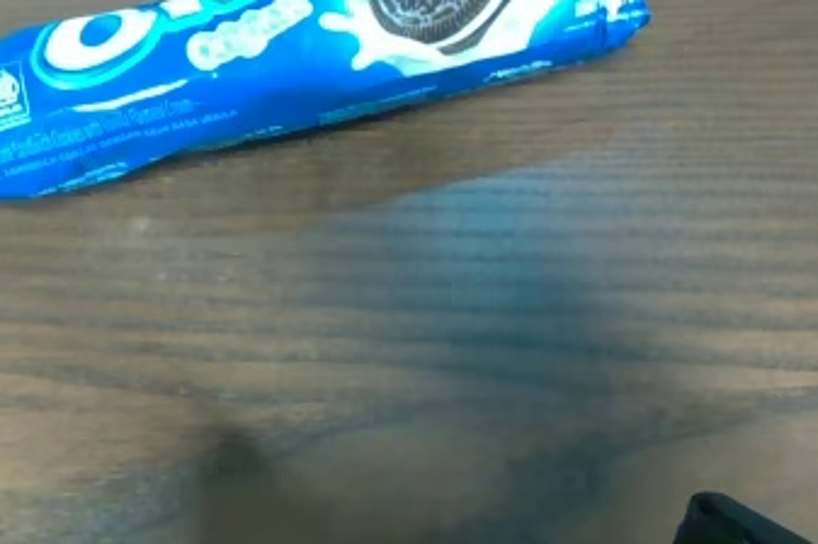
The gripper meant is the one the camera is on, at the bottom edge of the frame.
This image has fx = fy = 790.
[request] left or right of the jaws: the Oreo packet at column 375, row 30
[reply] Should be right.
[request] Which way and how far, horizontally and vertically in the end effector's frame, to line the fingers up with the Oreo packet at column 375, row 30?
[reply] The gripper should go 0.019 meters to the right and 0.036 meters up.
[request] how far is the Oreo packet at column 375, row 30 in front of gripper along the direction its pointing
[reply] Approx. 0.127 meters.
